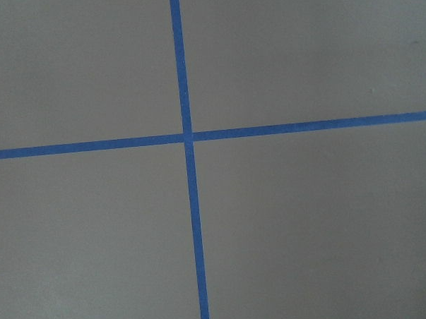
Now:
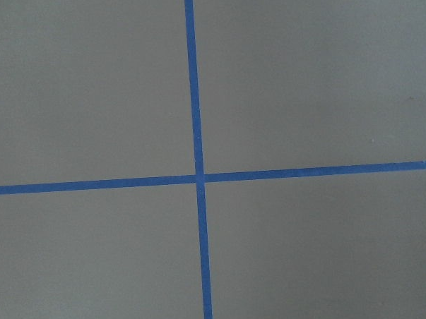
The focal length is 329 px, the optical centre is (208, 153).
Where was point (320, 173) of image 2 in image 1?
[316, 127]
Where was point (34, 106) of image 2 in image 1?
[6, 64]
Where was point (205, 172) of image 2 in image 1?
[193, 130]
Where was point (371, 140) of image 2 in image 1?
[372, 90]
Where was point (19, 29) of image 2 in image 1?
out of view
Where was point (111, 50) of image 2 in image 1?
out of view
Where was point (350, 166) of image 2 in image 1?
[348, 119]
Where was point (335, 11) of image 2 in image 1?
out of view
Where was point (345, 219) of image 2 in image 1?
[343, 175]
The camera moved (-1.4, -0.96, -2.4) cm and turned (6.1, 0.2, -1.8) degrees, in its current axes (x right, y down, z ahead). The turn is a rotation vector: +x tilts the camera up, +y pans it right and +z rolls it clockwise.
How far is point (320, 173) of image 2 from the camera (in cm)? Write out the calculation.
Match in image 1: (316, 127)
Lens distortion: small
Corrected for the turn = (316, 127) rotated by (-6.1, -0.2, 1.8) degrees = (315, 165)
Shift in y = 165 - 173 = -8 px, too small to triangulate
Depth by eye ≈ 38.9 cm
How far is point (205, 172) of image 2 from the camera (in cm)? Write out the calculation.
Match in image 1: (193, 130)
Lens distortion: small
Corrected for the turn = (193, 130) rotated by (-6.1, -0.2, 1.8) degrees = (192, 165)
Shift in x = 192 - 205 = -13 px
Pixels from centre = 192 - 208 = -16 px
Depth = (focal length · move right - pixels from centre · move ahead) / shift = (329 · (-1.4) - (-16) · (-2.4)) / (-13) = (-460.6 - 38.4) / (-13) = -499 / (-13) = 38.4 cm
